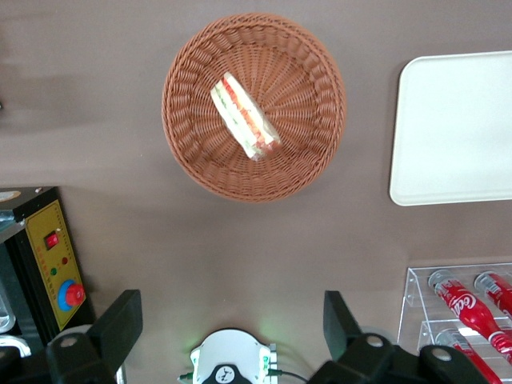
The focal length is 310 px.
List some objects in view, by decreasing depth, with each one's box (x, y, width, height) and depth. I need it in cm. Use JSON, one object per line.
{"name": "clear plastic bin", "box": [398, 263, 114, 119], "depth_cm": 70.6}
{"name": "white rectangular tray", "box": [390, 51, 122, 155], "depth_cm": 56.4}
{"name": "red soda bottle", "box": [428, 270, 84, 94], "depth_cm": 55.0}
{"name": "black and yellow machine", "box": [0, 187, 96, 166], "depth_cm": 53.6}
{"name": "brown wicker basket", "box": [162, 13, 184, 189], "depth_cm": 51.7}
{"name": "wrapped sandwich", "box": [210, 72, 71, 89], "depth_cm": 44.1}

